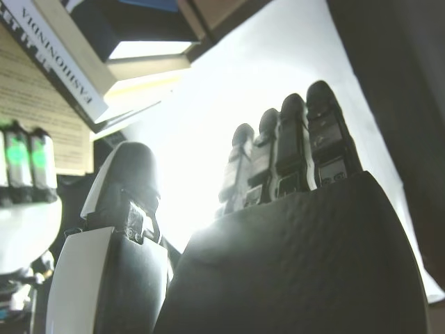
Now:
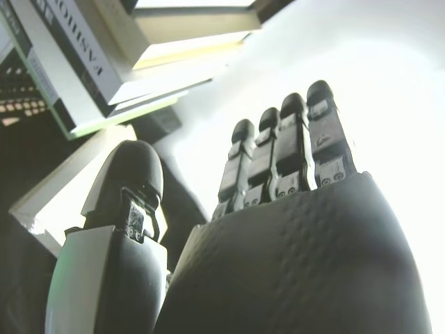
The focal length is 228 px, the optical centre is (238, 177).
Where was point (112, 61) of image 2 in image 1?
[98, 93]
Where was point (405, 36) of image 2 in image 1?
[295, 70]
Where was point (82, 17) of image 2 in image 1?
[75, 65]
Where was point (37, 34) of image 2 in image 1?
[28, 75]
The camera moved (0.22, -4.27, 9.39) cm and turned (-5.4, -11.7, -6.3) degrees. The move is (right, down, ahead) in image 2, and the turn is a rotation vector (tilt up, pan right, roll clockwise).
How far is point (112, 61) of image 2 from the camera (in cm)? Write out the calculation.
Same point in image 1: (98, 93)
Lens distortion: small
Without the rotation = (98, 93) rotated by (5.4, 11.7, 6.3) degrees = (162, 65)
Parallax in x = 162 - 112 = 50 px
Pixels from centre = 162 - 238 = -76 px
Depth = (focal length × move right - pixels from centre × move ahead) / parallax = (228 × 0.22 - (-76) × 9.39) / 50 = (50.16 - (-713.64)) / 50 = 763.8 / 50 = 15.3 cm
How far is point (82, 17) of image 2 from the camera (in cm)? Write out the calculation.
Same point in image 1: (75, 65)
Lens distortion: small
Without the rotation = (75, 65) rotated by (5.4, 11.7, 6.3) degrees = (144, 37)
Parallax in x = 144 - 82 = 62 px
Pixels from centre = 144 - 238 = -94 px
Depth = (focal length × move right - pixels from centre × move ahead) / parallax = (228 × 0.22 - (-94) × 9.39) / 62 = (50.16 - (-882.66)) / 62 = 932.82 / 62 = 15.0 cm
